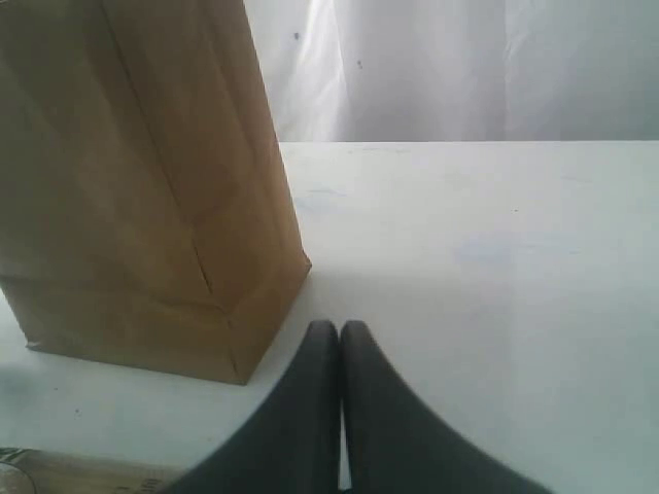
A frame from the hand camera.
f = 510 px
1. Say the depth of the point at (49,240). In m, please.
About 0.332 m.
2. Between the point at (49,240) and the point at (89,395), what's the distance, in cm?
About 11.0 cm.
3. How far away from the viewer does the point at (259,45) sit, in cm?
About 81.2 cm.
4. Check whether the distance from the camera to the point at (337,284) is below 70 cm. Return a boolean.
True
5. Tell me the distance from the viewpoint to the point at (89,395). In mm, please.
About 351 mm.
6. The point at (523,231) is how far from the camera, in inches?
About 19.0 in.
